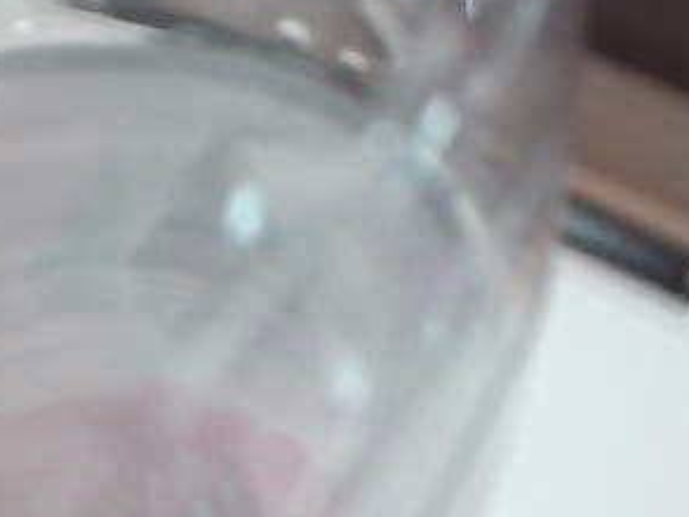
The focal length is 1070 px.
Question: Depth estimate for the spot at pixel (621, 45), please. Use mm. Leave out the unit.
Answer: 585

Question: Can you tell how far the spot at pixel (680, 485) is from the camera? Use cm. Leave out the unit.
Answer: 40.1

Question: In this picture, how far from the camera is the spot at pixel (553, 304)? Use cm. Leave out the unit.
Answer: 47.3

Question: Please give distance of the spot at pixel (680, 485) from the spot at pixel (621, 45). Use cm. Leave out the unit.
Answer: 26.8

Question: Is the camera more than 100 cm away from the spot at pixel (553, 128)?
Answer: Nope.

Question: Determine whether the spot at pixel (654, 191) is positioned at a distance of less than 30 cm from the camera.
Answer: Nope.

